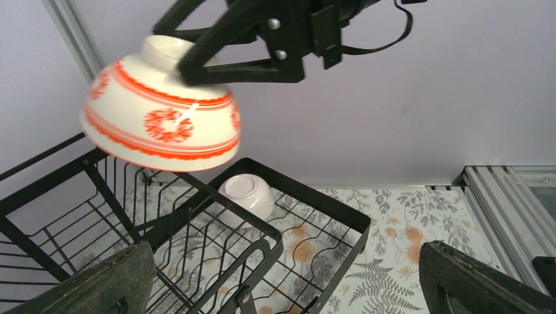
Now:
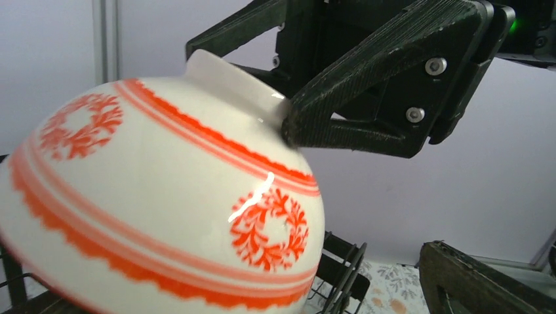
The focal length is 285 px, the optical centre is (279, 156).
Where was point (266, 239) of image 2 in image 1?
moved
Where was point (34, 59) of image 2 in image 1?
[0, 72]
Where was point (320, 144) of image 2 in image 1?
moved
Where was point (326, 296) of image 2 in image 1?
[335, 232]
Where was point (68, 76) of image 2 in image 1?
[45, 74]
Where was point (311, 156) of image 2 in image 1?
[307, 91]
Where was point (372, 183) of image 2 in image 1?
[384, 108]
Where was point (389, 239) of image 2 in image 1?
[416, 162]
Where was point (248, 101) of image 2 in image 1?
moved
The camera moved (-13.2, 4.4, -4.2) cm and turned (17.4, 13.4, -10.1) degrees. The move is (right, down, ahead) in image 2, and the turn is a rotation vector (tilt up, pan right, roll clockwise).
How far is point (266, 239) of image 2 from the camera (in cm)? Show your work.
Same point in image 1: it moved, so can't triangulate
Depth ≈ 7.0 cm
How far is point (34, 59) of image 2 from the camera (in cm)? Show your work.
Same point in image 1: (0, 72)
Lens distortion: small
With the camera's turn undone = (0, 72) rotated by (-17.4, -13.4, 10.1) degrees = (-119, 85)
Shift in x = -119 − 34 = -153 px
Pixels from centre = -119 − 279 = -398 px
Depth = (focal length × move right − pixels from centre × move ahead) ÷ shift = (285 × (-13.2) − (-398) × (-4.2)) ÷ (-153) = (-3762 − 1671.6) ÷ (-153) = -5433.6 ÷ (-153) = 35.5 cm
